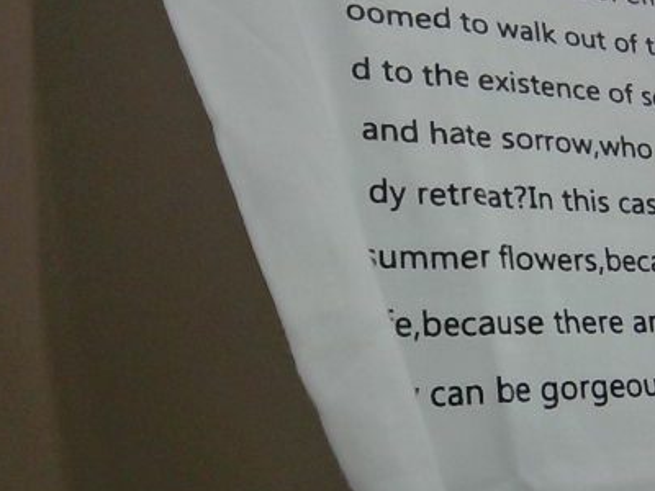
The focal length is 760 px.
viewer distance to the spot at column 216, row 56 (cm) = 23.5
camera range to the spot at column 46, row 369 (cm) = 22.2
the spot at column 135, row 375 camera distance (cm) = 22.6
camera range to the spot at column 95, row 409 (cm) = 22.2
